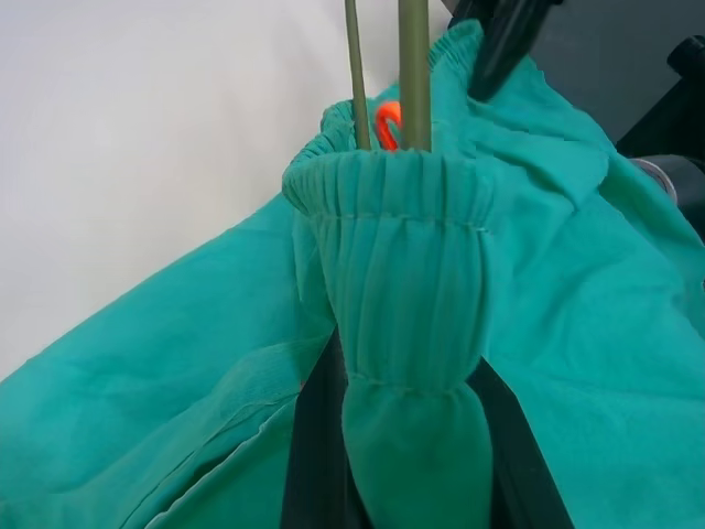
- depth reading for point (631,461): 0.104 metres
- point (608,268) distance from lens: 0.142 metres
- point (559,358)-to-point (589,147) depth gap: 0.056 metres
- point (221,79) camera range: 0.263 metres
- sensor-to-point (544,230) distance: 0.147 metres
